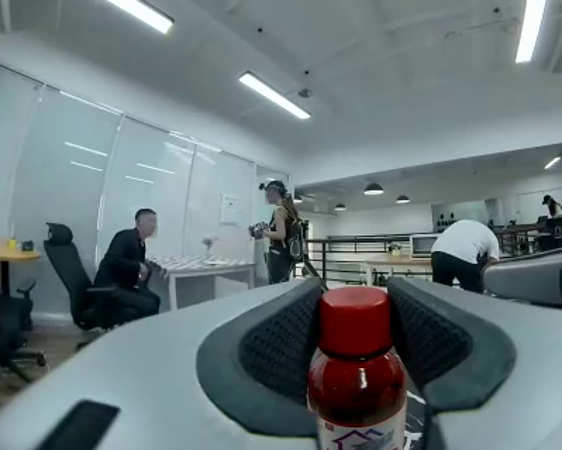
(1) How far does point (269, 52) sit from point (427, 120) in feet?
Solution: 9.0 ft.
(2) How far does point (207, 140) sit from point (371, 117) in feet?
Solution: 9.5 ft.
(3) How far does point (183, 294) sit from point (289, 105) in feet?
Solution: 9.7 ft.
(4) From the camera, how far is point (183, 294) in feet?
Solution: 9.8 ft.
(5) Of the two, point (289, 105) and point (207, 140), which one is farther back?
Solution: Point (207, 140).
